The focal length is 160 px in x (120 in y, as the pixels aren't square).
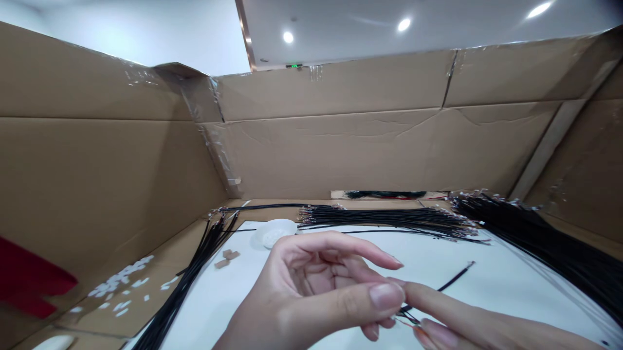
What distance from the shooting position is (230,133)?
581 millimetres

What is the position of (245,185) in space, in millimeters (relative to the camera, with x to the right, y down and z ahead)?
(-320, 74, 702)

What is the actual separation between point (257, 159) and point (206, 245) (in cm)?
39.9

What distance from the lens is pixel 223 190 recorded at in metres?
0.737

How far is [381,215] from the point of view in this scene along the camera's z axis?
1.767 ft

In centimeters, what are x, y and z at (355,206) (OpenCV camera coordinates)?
(15.1, 17.6, 62.5)

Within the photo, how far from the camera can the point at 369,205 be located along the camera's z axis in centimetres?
62.3

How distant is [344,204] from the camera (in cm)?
64.0

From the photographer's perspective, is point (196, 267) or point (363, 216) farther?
point (363, 216)

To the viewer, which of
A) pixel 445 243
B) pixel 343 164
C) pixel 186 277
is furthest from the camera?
pixel 343 164

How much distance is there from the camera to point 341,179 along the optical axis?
643mm

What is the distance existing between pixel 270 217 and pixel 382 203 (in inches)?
17.48

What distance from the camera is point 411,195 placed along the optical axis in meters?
0.695

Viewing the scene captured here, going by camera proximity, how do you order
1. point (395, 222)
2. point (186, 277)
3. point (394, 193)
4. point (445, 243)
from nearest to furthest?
point (186, 277) < point (445, 243) < point (395, 222) < point (394, 193)

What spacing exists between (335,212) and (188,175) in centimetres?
55.0

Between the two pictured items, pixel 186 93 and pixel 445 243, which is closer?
pixel 445 243

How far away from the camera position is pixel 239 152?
2.039 feet

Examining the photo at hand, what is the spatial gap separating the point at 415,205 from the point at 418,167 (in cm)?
19.9

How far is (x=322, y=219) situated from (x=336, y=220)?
1.99 inches

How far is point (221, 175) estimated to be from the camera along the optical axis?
722 mm

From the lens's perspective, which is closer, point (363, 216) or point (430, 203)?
point (363, 216)

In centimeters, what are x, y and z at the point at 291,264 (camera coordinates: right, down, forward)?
(-1.7, 8.3, 10.7)

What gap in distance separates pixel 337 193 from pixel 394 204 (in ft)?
0.796
